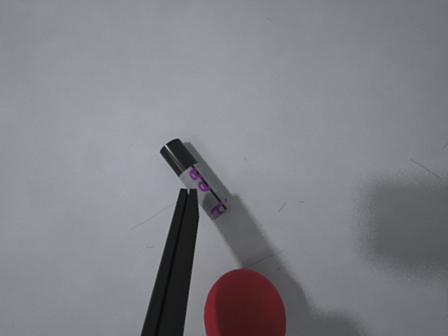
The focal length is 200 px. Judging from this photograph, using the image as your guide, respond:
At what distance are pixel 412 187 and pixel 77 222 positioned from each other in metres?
0.20

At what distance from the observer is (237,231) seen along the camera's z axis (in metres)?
0.12

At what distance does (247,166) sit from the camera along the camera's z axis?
0.408 ft

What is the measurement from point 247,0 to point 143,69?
81 mm

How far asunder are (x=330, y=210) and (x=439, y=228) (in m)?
0.06

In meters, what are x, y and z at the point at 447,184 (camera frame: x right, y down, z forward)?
(0.129, 0.009, 0.117)

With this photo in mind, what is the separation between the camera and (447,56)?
122 mm

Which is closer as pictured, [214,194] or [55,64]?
[214,194]

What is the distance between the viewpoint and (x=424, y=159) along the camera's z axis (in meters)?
0.12

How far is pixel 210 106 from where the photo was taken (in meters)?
0.13

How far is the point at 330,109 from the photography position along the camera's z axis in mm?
124

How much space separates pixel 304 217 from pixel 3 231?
7.49 inches

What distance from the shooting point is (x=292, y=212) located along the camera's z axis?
0.397ft

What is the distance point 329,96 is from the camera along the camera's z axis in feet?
0.41

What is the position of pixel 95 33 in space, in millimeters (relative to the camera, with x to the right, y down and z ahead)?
(-87, -90, 136)
